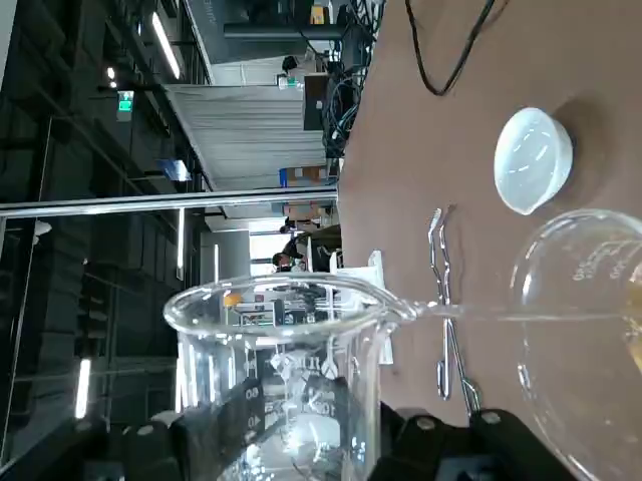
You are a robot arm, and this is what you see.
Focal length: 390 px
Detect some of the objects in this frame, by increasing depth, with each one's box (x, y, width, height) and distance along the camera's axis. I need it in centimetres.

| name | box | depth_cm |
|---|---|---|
| white ceramic bowl | [495, 107, 78, 108] | 25.0 |
| black cable | [405, 0, 90, 96] | 33.7 |
| metal tongs | [428, 205, 52, 212] | 46.1 |
| white plastic stand | [330, 250, 63, 115] | 76.9 |

